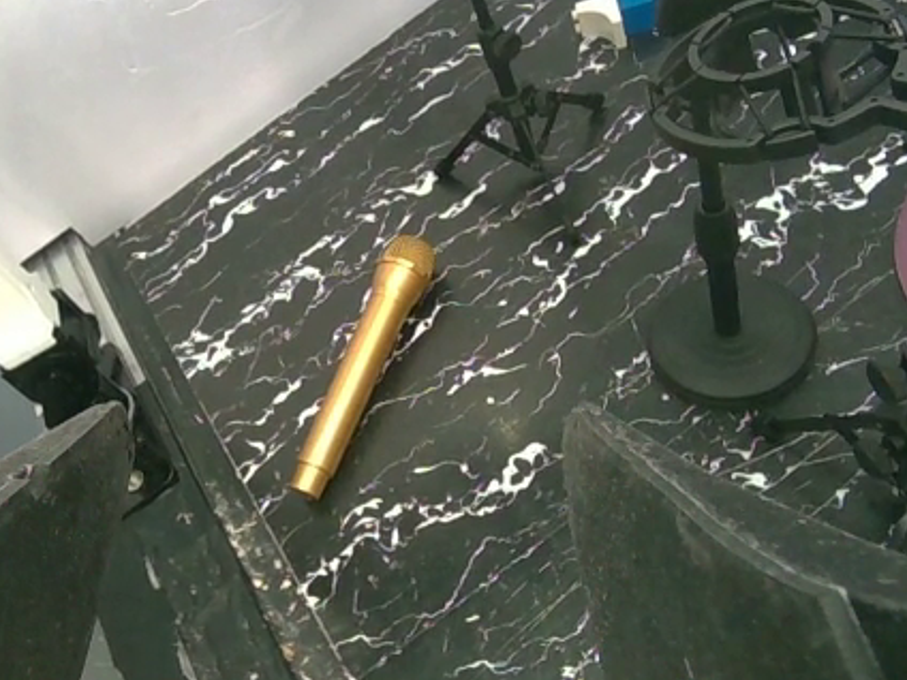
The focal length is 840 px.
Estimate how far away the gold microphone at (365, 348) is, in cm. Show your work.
True span ≈ 23.0 cm
Endpoints: (294, 491), (420, 240)
Apparent span = √((420 − 294)² + (491 − 240)²) = 281 px
Depth = focal length × true span ÷ apparent span = 840 × 23.0 ÷ 281 = 68.8 cm
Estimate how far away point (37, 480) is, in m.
0.106
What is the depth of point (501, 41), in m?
0.639
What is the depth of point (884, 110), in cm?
28.9
